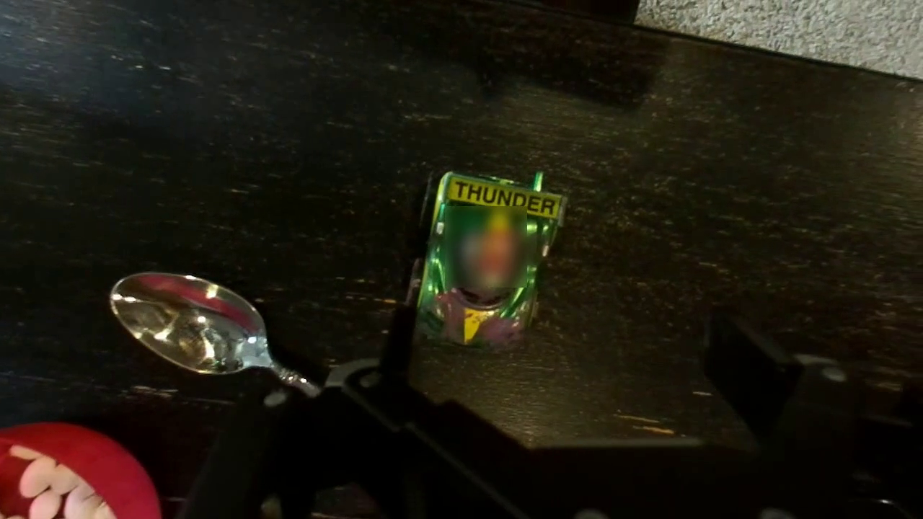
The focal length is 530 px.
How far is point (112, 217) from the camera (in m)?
0.253
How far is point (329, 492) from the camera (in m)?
0.271
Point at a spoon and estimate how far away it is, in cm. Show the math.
Location: (190, 323)
Opposite edges: (201, 373), (233, 292)
Span in pixels = sqrt((233 - 201)^2 + (373 - 292)^2) = 87 px
Actual span ≈ 4.1 cm
Distance from the camera = focal length * actual span / span in pixels = 530 * 4.1 / 87 = 25.0 cm
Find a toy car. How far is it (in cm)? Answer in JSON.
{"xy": [480, 317], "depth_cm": 23.5}
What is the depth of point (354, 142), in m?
0.254
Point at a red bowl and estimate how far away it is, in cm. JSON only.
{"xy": [107, 462], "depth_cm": 23.9}
